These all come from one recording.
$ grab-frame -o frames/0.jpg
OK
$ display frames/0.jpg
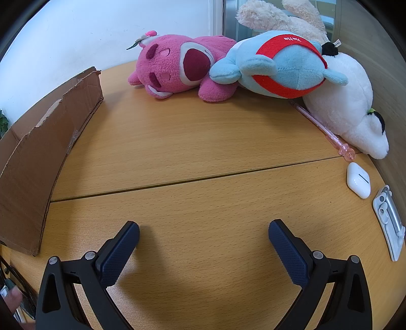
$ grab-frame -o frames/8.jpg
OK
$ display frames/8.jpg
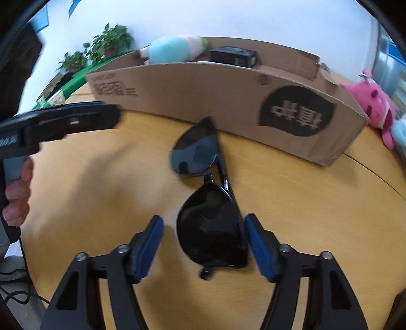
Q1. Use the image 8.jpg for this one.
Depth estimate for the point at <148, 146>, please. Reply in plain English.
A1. The point at <148, 146> sits about 18.0 cm away.

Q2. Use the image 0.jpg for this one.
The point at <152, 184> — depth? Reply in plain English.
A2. Its depth is about 13.8 cm.

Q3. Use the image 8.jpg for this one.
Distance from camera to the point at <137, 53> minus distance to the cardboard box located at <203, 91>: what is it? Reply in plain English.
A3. Around 12.2 cm deeper.

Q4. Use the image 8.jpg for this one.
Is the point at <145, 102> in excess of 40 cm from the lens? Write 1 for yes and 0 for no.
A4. 0

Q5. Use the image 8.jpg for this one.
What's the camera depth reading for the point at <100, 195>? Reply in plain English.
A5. Depth: 14.6 cm.

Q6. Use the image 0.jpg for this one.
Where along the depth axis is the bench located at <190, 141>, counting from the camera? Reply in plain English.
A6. The bench located at <190, 141> sits about 17.0 cm away.

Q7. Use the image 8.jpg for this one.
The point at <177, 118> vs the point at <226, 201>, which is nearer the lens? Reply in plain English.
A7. the point at <226, 201>

